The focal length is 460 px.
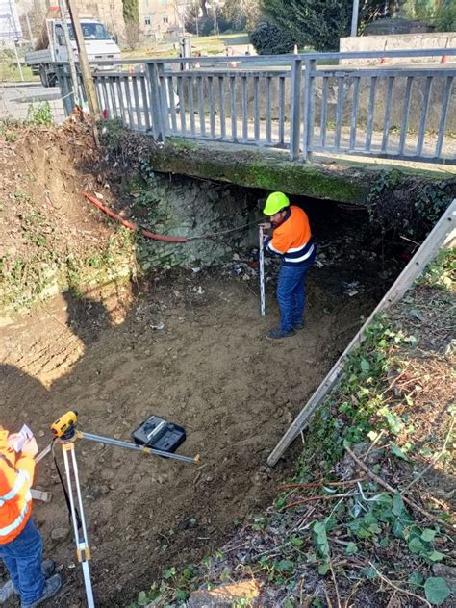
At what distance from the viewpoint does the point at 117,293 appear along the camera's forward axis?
6973mm

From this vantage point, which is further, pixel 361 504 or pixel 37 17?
pixel 37 17

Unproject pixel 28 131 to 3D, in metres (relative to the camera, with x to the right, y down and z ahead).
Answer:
(-3.06, -2.64, 7.00)

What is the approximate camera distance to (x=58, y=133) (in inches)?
286

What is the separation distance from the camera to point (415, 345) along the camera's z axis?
3361 mm

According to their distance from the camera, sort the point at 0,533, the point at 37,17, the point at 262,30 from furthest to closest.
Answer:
the point at 37,17 → the point at 262,30 → the point at 0,533

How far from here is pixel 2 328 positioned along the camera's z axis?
6.05 metres

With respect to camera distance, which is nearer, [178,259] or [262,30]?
[178,259]

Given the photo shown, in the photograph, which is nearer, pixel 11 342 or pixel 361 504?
pixel 361 504

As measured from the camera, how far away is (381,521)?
2.35 m

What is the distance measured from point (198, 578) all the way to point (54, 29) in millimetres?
18568

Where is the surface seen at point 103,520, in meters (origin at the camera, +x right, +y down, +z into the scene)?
(-1.16, 2.02, 4.27)

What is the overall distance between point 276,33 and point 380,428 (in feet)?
63.8

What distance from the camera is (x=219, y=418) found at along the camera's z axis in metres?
5.25

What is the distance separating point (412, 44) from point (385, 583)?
10999 millimetres

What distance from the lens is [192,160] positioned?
22.3 ft

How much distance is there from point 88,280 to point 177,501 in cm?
361

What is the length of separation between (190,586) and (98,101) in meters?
7.81

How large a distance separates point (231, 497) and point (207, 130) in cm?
573

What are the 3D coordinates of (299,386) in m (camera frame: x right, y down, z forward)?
(0.88, 1.01, 5.61)

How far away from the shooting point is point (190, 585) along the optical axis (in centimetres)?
251

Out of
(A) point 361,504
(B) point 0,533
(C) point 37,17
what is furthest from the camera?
(C) point 37,17

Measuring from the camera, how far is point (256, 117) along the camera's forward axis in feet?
20.1
